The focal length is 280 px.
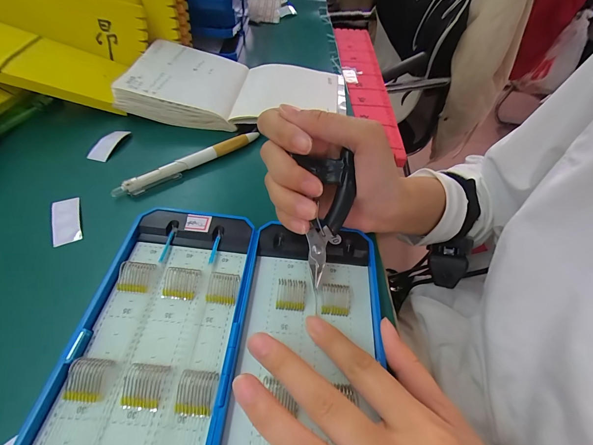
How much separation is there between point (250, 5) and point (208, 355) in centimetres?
60.9

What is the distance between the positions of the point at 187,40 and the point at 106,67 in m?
0.11

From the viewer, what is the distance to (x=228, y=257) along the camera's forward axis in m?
0.20

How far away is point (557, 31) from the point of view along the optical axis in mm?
1434

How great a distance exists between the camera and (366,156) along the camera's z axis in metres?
0.17

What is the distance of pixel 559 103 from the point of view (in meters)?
0.22

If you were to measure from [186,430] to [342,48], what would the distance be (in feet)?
1.66

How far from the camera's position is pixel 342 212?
7.32 inches

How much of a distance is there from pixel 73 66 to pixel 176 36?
0.13m

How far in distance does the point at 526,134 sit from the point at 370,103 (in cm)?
16.6

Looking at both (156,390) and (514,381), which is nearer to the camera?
(156,390)

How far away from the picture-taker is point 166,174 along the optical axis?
0.825 ft

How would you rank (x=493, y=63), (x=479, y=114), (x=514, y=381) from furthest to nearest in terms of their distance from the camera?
(x=479, y=114)
(x=493, y=63)
(x=514, y=381)

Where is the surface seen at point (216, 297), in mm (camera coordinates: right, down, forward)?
(-52, 49, 182)

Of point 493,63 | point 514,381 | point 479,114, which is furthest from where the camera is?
point 479,114

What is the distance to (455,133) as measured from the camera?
83.2 cm

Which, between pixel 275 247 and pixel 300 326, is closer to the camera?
pixel 300 326

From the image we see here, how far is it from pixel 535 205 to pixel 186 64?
14.68 inches

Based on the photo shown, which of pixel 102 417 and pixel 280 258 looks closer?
pixel 102 417

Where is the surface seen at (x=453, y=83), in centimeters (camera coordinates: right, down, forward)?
(41.2, -36.4, 73.3)

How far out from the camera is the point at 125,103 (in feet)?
0.95

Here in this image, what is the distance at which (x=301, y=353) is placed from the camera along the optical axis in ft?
0.55

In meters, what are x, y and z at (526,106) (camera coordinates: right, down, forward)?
(1.465, -0.738, 1.776)
